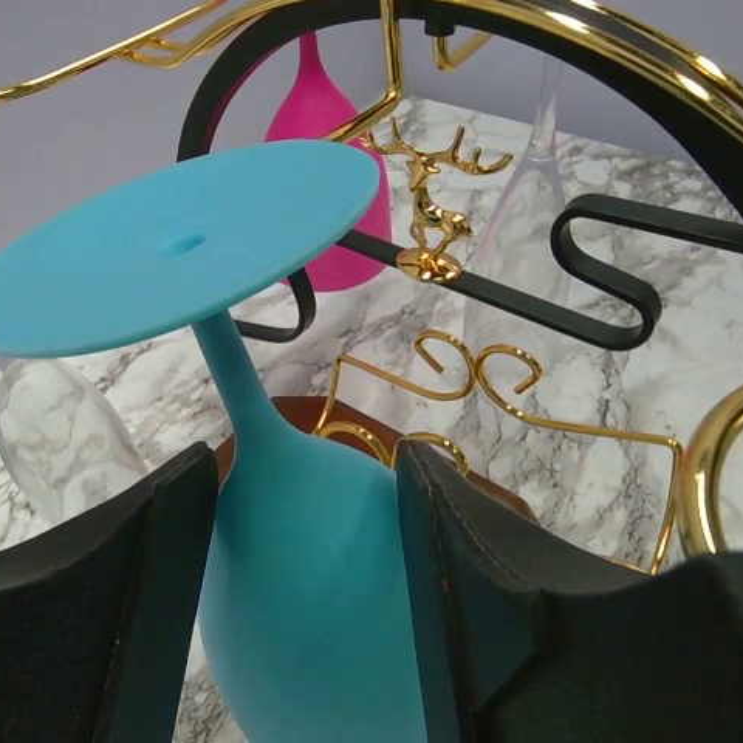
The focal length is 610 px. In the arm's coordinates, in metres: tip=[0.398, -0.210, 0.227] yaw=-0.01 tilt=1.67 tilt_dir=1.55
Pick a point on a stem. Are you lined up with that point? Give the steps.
Stem: at (253, 410)
Going straight down, the gripper lands at: (306, 455)
Error right in the image ≈ -0.009 m
Error up in the image ≈ -0.010 m, after correcting for the viewing angle (in raw pixels, the point is above the landing spot)
Image right, in the arm's axes = (cos(yaw), sin(yaw)) = (cos(-0.01), sin(-0.01)) = (1.000, -0.010)
Image up, in the arm's axes = (-sin(yaw), cos(yaw)) = (0.010, 1.000)
Move = error right × image right + error up × image up = -0.009 × (1.000, -0.010) + (-0.010) × (0.010, 1.000) = (-0.009, -0.010) m
Target = tip + move = (0.398, -0.210) + (-0.009, -0.010) = (0.389, -0.220) m
Length of the move = √((-0.009)² + (-0.010)²) = 0.013 m
Lined up (within 0.02 m)? 0.013 < 0.02, so yes
